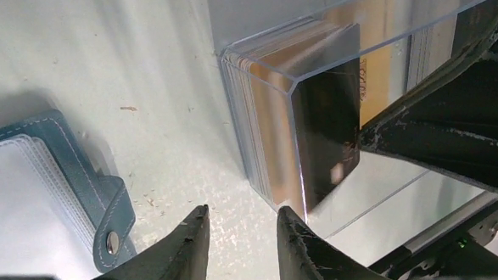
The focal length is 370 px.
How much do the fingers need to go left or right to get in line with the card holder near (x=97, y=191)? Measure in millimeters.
69 millimeters to the left
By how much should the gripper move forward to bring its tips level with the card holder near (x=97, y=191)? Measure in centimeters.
Approximately 2.2 centimeters
